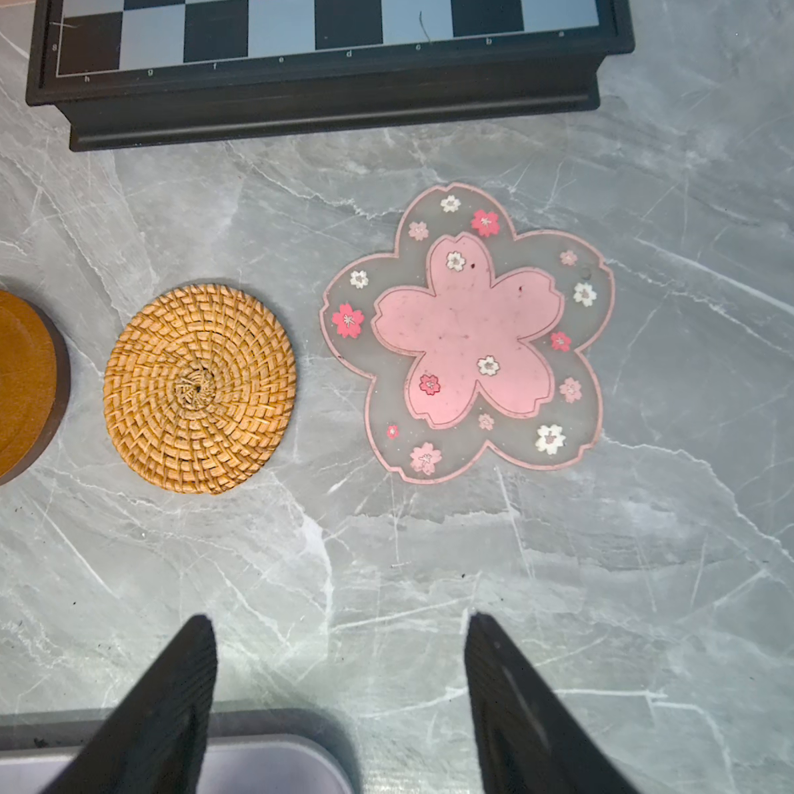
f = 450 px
Q: how to center the jaws on the checkerboard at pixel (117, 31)? left or right, up or down, how much
In cm, please. Format: JSON Positive means left and down.
A: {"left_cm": 11.8, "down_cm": -13.7}
Q: Is the gripper's aim off the pink flower coaster at pixel (481, 309) by no more than 5cm? Format: JSON
A: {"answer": false}
Q: sideways offset the tan woven rattan coaster at pixel (201, 370) vs gripper
In cm, please. Format: JSON Positive means left.
A: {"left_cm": 7.2}
Q: Question for the scene: gripper goes 10cm ahead in its facing direction — is the checkerboard still beyond it? Format: JSON
A: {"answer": true}
